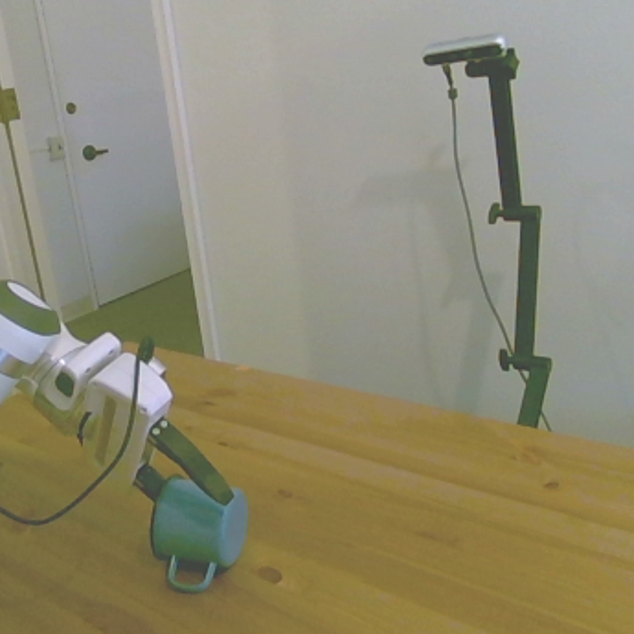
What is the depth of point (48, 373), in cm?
74.5
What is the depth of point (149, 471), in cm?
78.0
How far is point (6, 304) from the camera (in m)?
0.682
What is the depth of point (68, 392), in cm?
71.8
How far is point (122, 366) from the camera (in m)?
0.699
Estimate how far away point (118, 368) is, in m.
0.697
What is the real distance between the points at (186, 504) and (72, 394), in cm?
17.3
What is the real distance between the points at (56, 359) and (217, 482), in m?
0.211
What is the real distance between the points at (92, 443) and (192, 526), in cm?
13.8
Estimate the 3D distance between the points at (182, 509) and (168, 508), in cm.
1.6
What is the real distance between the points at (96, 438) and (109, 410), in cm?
6.8
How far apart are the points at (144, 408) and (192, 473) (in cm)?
8.0
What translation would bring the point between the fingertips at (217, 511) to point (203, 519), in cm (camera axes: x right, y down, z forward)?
-1.6, 1.9, 3.3
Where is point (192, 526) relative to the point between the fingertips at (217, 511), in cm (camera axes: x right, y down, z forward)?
-2.7, 2.4, 2.5
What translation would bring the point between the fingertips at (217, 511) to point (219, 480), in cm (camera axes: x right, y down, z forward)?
0.2, -4.0, -2.9
